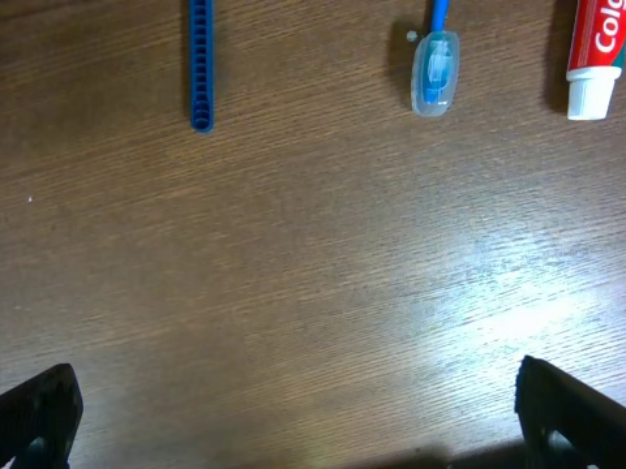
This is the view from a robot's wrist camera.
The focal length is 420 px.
<question>Suppose the red-and-white toothpaste tube and a cup placed at the exact middle of the image trade positions. Which way does the red-and-white toothpaste tube travel, right or left?</question>
<answer>left</answer>
<question>In a left-right flipped copy of this image, is the gripper to the right or left of the red-and-white toothpaste tube?</question>
<answer>right</answer>
